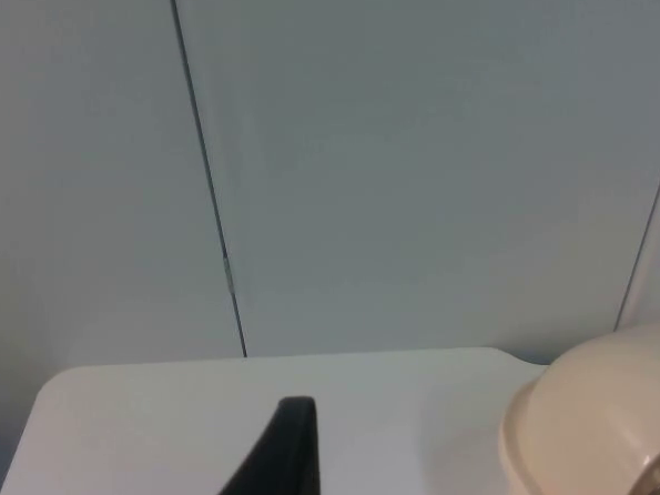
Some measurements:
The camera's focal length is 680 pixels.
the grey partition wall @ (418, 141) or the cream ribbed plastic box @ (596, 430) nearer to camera the cream ribbed plastic box
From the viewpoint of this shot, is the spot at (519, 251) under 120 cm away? yes
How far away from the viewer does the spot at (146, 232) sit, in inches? 24.6 in
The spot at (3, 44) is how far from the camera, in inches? 20.0 in
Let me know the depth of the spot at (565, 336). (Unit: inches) 28.7 in
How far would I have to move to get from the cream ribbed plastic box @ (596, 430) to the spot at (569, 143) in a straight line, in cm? 25.8 cm
